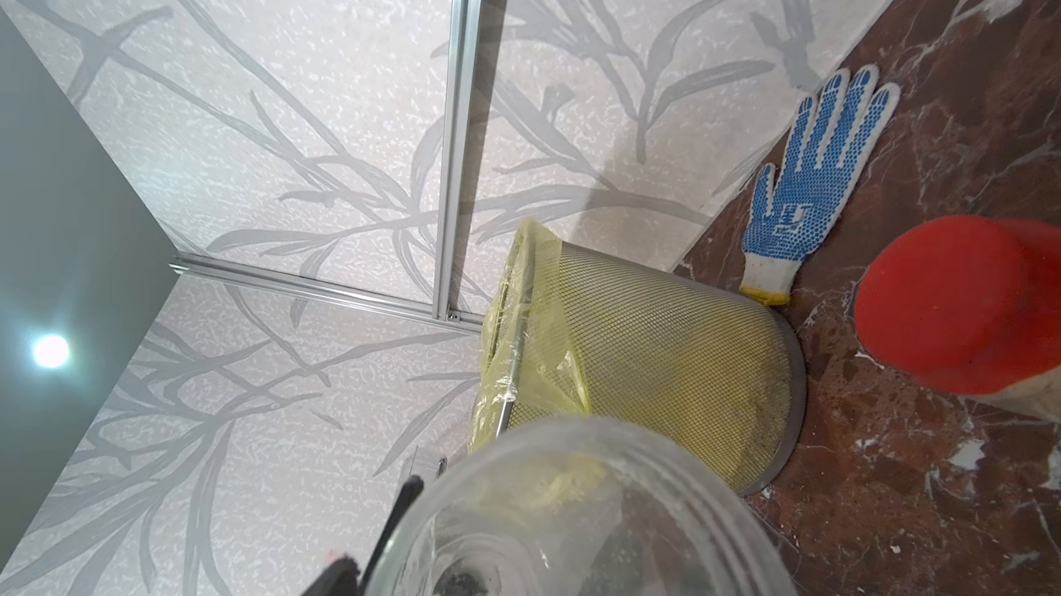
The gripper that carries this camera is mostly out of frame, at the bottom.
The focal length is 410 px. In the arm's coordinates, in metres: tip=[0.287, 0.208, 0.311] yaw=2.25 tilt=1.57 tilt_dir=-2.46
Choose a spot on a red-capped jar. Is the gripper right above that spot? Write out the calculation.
Red-capped jar: at (987, 300)
Where the gripper would land: right of the picture
Gap right in the picture ≈ 0.068 m (as if seen from straight overhead; perspective puts the point's pixel left of the landing spot)
Gap up in the picture ≈ 0.088 m
Picture right, in the arm's axes = (cos(yaw), sin(yaw)) = (cos(2.25), sin(2.25)) = (-0.628, 0.778)
Picture up, in the arm's axes = (-sin(yaw), cos(yaw)) = (-0.778, -0.628)
Move = gap right * picture right + gap up * picture up = 0.068 * (-0.628, 0.778) + 0.088 * (-0.778, -0.628) = (-0.111, -0.002) m
Target = tip + move = (0.287, 0.208) + (-0.111, -0.002) = (0.176, 0.206) m
Length of the move = sqrt((-0.111)^2 + (-0.002)^2) = 0.111 m
Lined up (within 0.02 m)? 0.111 >= 0.02, so no
